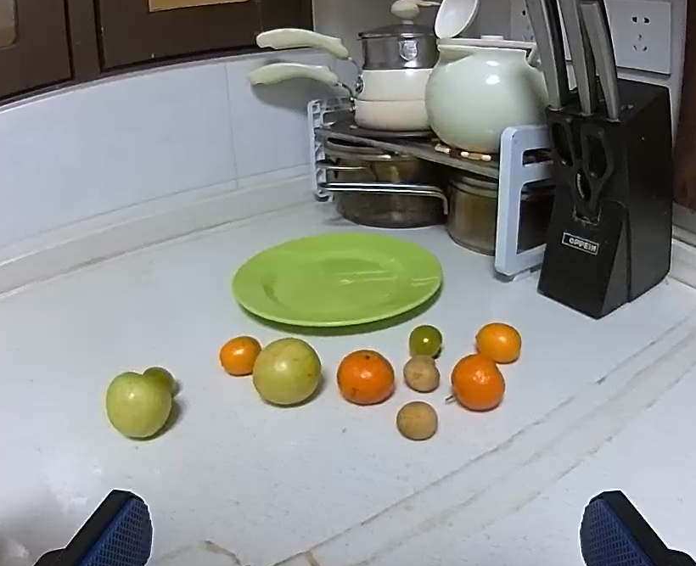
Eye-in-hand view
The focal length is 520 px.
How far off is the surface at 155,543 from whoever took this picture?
Seen from the camera, the surface at 155,543 lies at a depth of 274 millimeters.
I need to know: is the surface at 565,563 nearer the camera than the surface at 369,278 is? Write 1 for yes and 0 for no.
1
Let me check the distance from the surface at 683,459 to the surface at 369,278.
The direct distance between the surface at 683,459 and the surface at 369,278 works out to 371 millimeters.
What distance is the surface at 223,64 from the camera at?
In camera coordinates, the surface at 223,64 has a depth of 713 millimeters.
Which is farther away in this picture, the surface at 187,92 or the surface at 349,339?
Of the surface at 187,92 and the surface at 349,339, the one sitting further away is the surface at 187,92.
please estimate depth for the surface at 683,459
The estimated depth of the surface at 683,459 from the camera is 301 millimeters.
